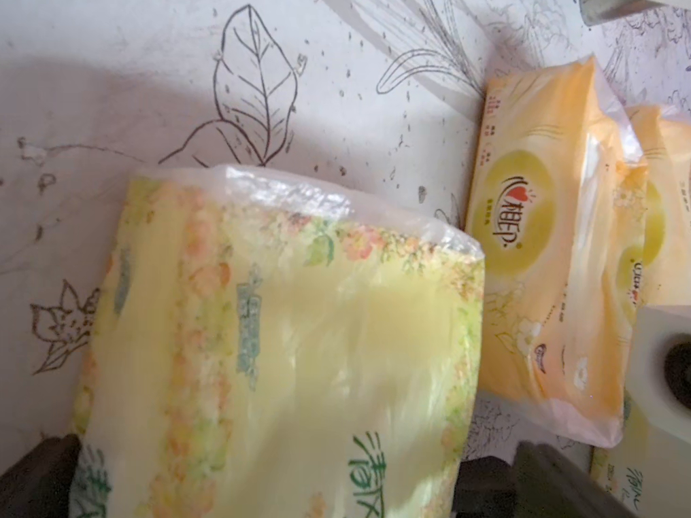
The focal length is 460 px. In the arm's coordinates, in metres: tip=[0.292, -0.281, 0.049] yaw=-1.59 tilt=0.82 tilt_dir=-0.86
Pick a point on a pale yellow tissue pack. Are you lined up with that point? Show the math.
Pale yellow tissue pack: pixel (282, 336)
Where the gripper would land if it went straight down: (301, 466)
Error right in the picture ~ -0.008 m
Error up in the picture ~ 0.027 m
Picture right, in the arm's axes = (cos(yaw), sin(yaw)) = (cos(-1.59), sin(-1.59)) = (-0.019, -1.000)
Picture up, in the arm's axes = (-sin(yaw), cos(yaw)) = (1.000, -0.019)
Move = error right * picture right + error up * picture up = -0.008 * (-0.019, -1.000) + 0.027 * (1.000, -0.019) = (0.027, 0.007) m
Goal = tip + move = (0.292, -0.281) + (0.027, 0.007) = (0.319, -0.274) m
Length of the move = sqrt(0.027**2 + 0.007**2) = 0.028 m
Lined up (within 0.02 m)? 0.028 >= 0.02, so no
